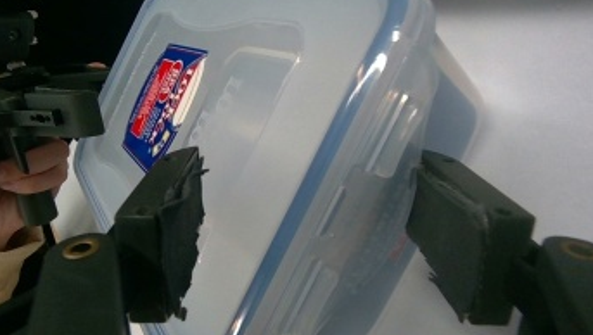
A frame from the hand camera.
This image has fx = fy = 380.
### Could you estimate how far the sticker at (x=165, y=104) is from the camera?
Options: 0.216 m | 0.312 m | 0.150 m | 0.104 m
0.150 m

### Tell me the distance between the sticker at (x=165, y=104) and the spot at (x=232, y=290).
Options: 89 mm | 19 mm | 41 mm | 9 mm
89 mm

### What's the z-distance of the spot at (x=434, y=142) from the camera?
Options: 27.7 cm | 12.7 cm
12.7 cm

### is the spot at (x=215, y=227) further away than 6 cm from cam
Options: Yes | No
Yes

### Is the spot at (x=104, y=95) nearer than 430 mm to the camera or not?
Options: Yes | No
Yes

